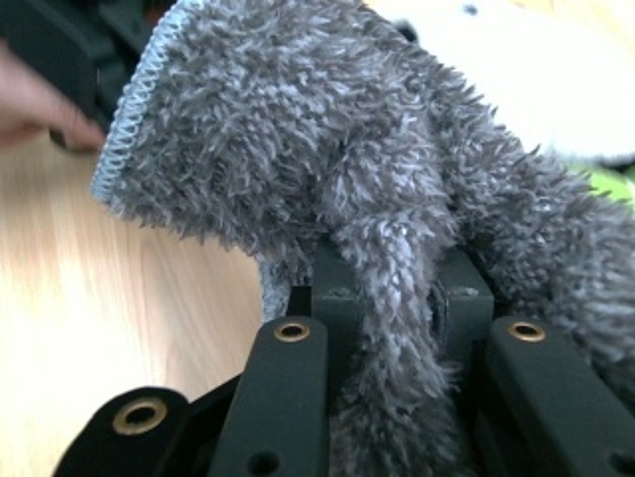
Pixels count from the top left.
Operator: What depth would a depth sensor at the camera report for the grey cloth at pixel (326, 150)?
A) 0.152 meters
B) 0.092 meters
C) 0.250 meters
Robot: B
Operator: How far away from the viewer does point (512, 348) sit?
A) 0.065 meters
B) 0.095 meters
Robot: A
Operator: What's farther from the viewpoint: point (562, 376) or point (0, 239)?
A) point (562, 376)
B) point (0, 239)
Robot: B
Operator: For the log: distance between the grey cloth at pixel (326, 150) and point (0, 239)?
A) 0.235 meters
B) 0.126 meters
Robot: A
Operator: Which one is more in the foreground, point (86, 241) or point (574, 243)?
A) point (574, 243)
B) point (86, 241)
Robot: A
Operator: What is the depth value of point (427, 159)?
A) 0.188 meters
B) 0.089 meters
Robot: B
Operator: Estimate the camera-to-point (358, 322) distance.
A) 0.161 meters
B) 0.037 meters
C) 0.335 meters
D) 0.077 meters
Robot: D
